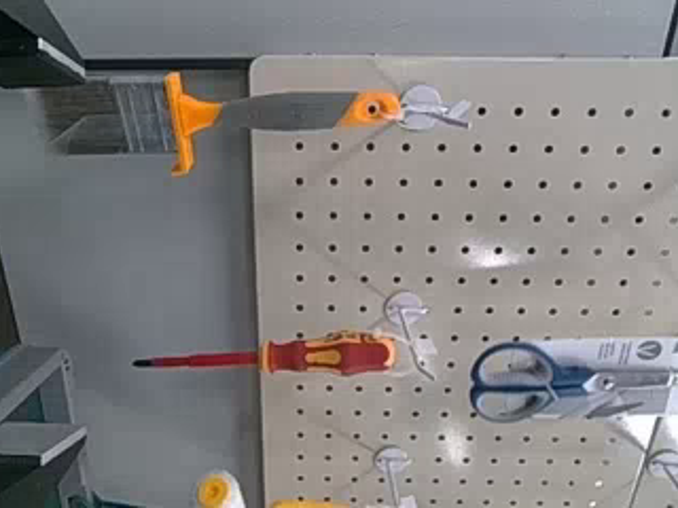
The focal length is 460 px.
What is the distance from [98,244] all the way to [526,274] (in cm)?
39.9

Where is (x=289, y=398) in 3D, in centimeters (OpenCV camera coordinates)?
(-5.0, 14.6, 45.6)

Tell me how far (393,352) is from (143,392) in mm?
302

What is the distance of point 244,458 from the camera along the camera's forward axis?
1.692 feet

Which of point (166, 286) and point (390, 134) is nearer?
point (390, 134)

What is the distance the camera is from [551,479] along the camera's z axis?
0.498 meters

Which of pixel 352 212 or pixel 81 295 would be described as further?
pixel 81 295

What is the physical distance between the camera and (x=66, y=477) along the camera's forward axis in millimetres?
308

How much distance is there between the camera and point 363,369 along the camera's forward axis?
343 mm

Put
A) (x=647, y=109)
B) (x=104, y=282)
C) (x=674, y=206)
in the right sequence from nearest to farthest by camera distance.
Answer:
(x=647, y=109) < (x=674, y=206) < (x=104, y=282)

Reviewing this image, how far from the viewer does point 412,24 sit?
384 millimetres

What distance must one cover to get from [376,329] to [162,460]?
0.305 meters

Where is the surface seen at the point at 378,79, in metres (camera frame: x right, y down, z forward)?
(0.030, -0.136, 0.359)

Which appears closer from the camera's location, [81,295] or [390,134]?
[390,134]

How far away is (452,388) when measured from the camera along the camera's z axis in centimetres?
45.6

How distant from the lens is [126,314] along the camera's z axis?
1.489ft

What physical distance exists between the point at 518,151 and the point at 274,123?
0.207 metres

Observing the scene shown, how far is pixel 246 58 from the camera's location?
37.0cm

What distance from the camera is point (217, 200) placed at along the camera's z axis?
1.369 feet

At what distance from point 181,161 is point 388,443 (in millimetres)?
350

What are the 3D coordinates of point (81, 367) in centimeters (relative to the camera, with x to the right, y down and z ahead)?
(-27.7, 12.2, 47.4)

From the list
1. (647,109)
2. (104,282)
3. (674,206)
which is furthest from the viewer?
(104,282)

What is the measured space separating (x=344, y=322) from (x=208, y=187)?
17.6 centimetres
